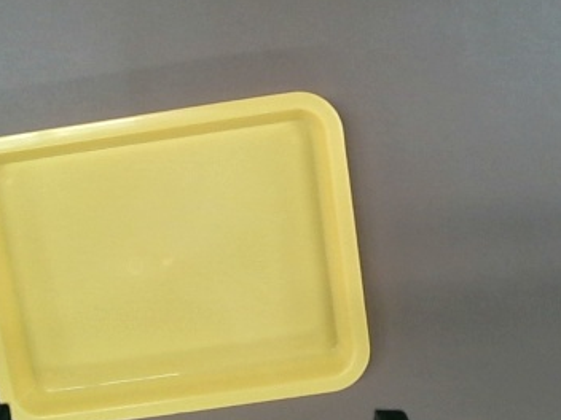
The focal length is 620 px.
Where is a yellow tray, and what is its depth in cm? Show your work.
Location: (163, 258)
Endpoints: (141, 116), (184, 410)
Span in the image = √((184 - 141)² + (410 - 116)²) = 297 px
Real span ≈ 26.6 cm
Depth = focal length × real span / span in the image = 620 × 26.6 / 297 = 55.5 cm
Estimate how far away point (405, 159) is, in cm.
54.4
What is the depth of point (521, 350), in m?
0.566
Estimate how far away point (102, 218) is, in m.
0.553
